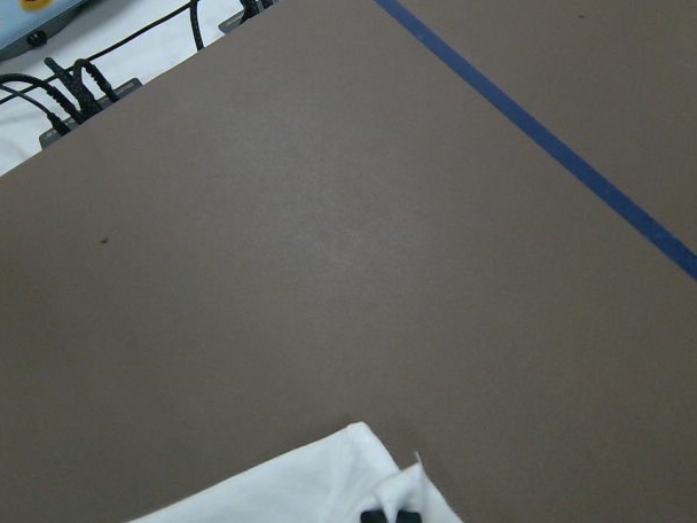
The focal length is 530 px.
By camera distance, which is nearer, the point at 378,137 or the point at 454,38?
the point at 378,137

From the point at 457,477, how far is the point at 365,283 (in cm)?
9.4

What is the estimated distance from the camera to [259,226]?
27.5 centimetres

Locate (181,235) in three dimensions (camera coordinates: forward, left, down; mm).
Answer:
(278, 88, -14)

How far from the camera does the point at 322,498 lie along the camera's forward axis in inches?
8.55

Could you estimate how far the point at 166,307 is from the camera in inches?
10.31

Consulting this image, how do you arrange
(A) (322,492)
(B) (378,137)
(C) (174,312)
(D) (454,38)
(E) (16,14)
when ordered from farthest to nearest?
(E) (16,14) > (D) (454,38) > (B) (378,137) > (C) (174,312) > (A) (322,492)

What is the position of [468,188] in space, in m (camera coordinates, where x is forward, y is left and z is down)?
(0.272, -0.061, -0.037)

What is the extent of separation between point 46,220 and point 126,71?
0.217 metres

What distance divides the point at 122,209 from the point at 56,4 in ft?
0.960

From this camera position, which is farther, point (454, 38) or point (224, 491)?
point (454, 38)

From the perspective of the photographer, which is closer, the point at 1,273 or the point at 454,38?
the point at 1,273

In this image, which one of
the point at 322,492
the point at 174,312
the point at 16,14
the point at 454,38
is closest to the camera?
the point at 322,492

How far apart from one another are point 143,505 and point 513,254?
0.655 ft

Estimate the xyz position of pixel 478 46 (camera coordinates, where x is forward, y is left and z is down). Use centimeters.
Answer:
(30.9, -7.6, -12.6)

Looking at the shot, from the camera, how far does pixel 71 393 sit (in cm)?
24.9

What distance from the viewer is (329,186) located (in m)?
0.281

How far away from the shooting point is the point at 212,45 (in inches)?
13.07

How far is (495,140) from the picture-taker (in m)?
0.281

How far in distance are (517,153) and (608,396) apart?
0.127 metres

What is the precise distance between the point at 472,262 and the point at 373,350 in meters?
0.064

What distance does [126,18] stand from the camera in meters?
0.478

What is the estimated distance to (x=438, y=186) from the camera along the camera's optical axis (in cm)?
27.4
